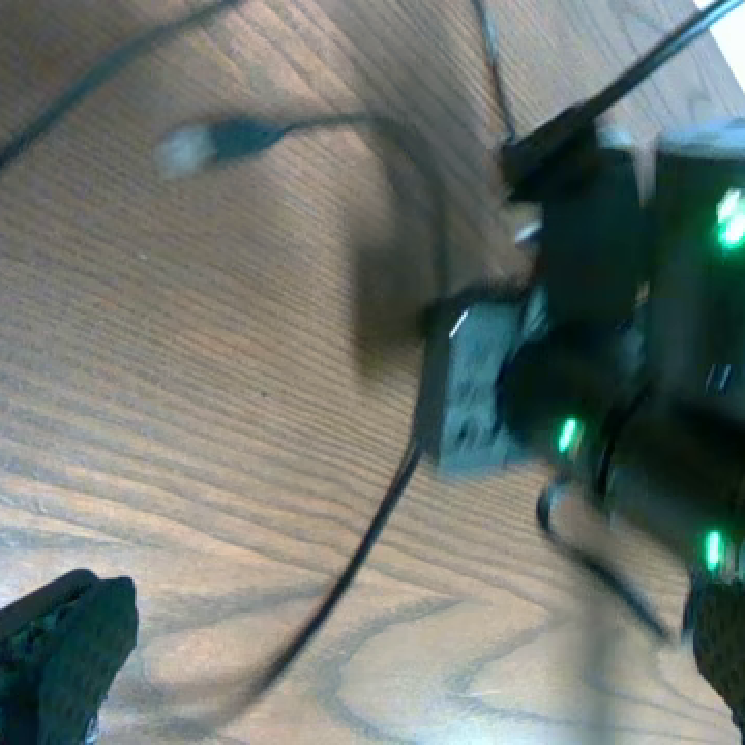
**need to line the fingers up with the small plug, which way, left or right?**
left

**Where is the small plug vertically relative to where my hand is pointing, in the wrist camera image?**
38 millimetres up

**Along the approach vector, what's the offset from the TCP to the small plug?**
195 millimetres

